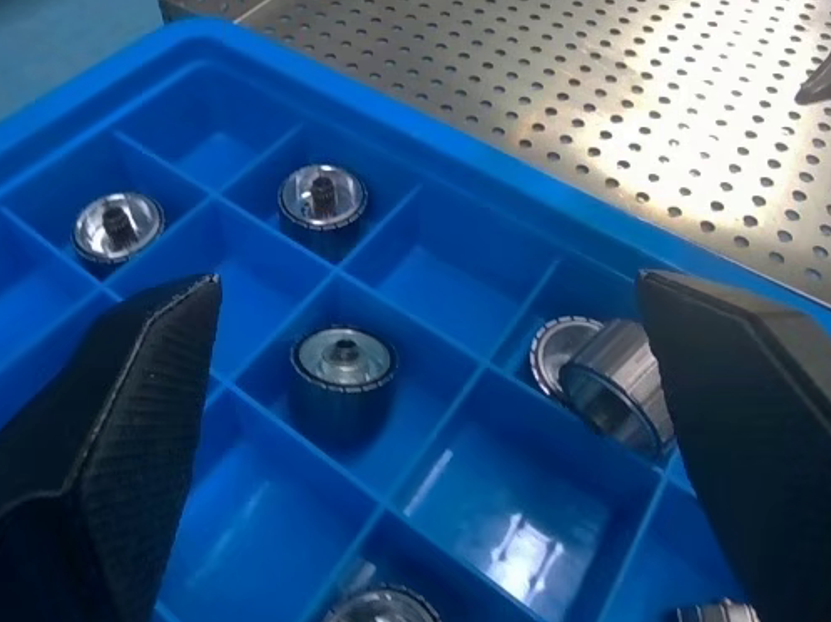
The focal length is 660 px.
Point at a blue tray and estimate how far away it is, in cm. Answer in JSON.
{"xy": [484, 502], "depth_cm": 19.5}
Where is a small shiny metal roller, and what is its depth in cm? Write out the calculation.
Pixel: (380, 611)
Edges: (331, 610), (433, 610)
Apparent size = 433 − 331 = 102 px
Actual size ≈ 2.5 cm
Depth = focal length × actual size ÷ apparent size = 660 × 2.5 ÷ 102 = 16.2 cm
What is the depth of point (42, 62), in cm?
35.7
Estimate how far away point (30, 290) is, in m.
0.23
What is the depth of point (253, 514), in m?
0.19
